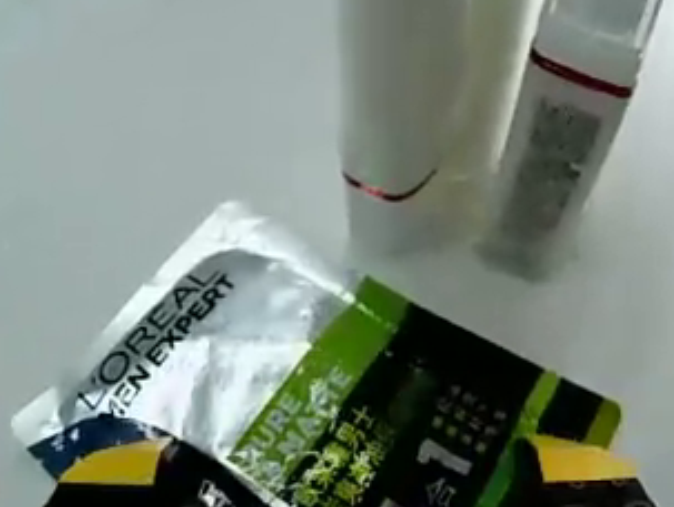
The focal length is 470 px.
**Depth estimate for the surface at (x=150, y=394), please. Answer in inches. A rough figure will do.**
5in

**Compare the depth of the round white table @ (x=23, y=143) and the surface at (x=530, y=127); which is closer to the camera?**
the surface at (x=530, y=127)

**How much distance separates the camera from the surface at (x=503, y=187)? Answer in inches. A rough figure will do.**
5in

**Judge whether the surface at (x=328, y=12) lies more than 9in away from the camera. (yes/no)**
yes

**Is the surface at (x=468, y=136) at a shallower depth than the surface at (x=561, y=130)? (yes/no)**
no

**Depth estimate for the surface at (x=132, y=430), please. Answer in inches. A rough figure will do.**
5in

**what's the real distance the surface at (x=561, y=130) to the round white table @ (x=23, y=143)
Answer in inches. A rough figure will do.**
10in

